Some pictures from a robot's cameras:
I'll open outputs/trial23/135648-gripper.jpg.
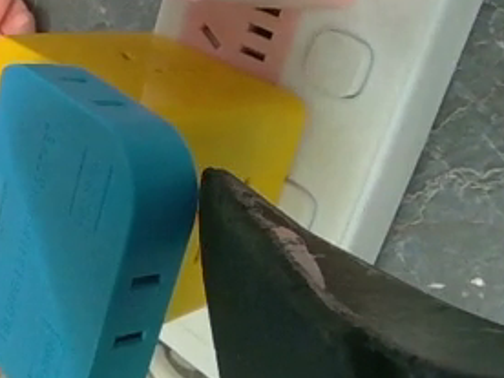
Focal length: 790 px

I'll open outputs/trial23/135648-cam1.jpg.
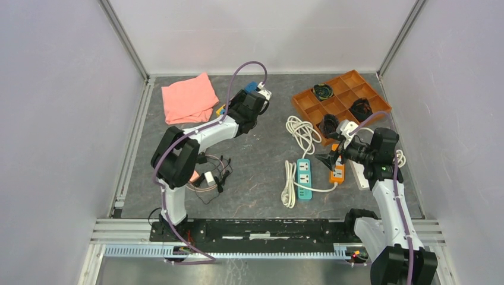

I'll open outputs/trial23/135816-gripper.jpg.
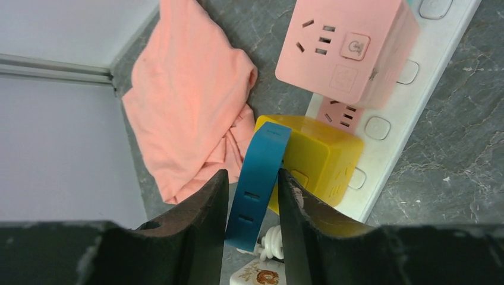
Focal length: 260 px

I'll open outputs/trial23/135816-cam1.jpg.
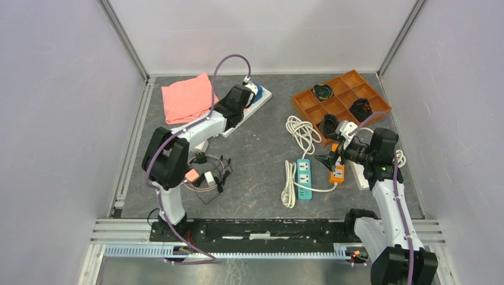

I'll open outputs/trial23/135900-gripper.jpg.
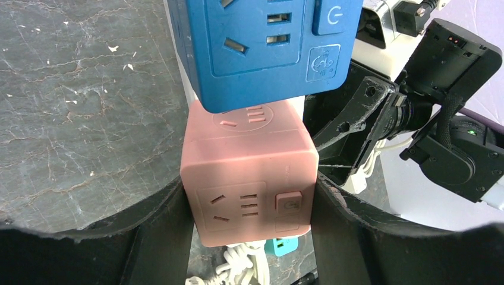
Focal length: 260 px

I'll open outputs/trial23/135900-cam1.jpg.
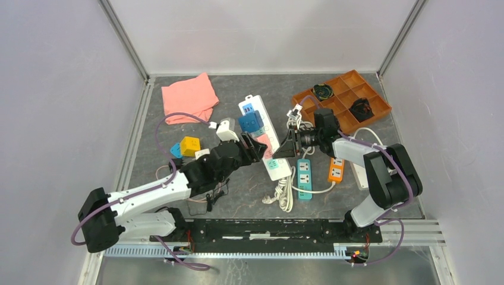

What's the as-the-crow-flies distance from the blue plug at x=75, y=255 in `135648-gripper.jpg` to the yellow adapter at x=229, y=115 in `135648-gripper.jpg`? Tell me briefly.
~5.8 cm

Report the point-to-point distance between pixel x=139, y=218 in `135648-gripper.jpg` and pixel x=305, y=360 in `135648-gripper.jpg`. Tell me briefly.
roughly 5.2 cm

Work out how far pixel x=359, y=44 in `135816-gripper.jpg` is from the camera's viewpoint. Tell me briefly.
Depth: 13.2 cm.

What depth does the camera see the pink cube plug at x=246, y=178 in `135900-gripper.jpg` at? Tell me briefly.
11.3 cm, roughly.

